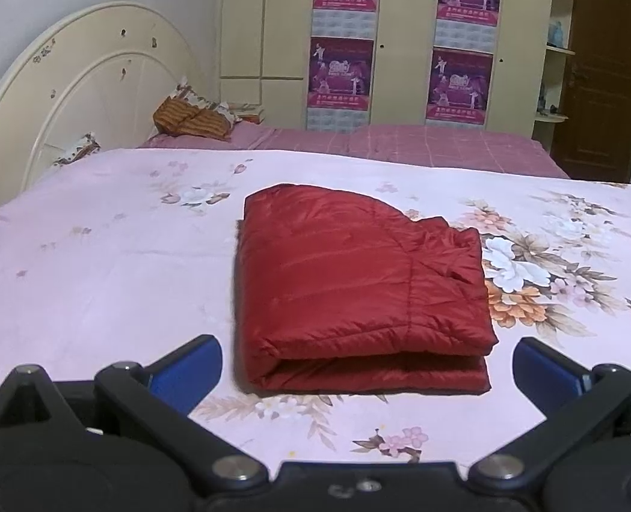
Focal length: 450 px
between the cream headboard near (92, 79) and the red quilted jacket near (357, 289) which is further from camera
=> The cream headboard.
Depth-wise, the brown door near (603, 54) or the pink checked sheet near (411, 142): which comes first?
=> The pink checked sheet.
In three-dimensional space, how far apart are the pink floral bedspread near (80, 259) and point (185, 70) (meters)?
=> 1.81 meters.
Say whether point (185, 70) is located less than 1 meter from the camera that shot this.
=> No.
How far away does the pink floral bedspread near (80, 259) sit from the point where this was shot (meters)?
=> 0.48 meters.
Now find how far point (397, 59) is from the cream headboard near (92, 79). (in meters)
=> 1.75 meters.
Distance of point (83, 294) from the lens (meters)?
=> 0.41 meters.
Is point (397, 59) more in the foreground than point (33, 23)?
=> No.
